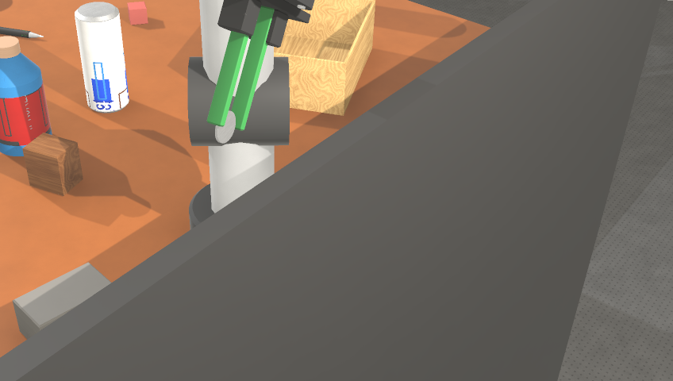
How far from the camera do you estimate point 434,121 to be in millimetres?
759

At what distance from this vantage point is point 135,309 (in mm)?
518

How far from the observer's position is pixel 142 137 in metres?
1.090

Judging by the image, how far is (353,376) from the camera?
0.833m

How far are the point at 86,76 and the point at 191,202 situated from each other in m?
0.284

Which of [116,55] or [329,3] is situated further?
[329,3]

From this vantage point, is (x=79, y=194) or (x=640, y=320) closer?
(x=79, y=194)

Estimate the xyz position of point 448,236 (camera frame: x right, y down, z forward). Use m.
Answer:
(0.114, 0.046, 0.893)

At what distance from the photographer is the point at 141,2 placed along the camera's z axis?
135.0 cm

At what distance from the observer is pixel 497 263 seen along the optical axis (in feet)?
3.496

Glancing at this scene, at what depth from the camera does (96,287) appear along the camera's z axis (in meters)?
0.806

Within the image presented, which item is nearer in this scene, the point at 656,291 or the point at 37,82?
the point at 37,82

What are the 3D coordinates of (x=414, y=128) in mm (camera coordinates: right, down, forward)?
(65, -52, 732)

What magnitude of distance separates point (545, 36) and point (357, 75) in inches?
14.38

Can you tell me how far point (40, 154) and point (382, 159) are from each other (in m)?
0.443

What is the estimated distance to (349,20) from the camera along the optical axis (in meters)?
1.292

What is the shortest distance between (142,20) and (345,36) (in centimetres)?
31.5
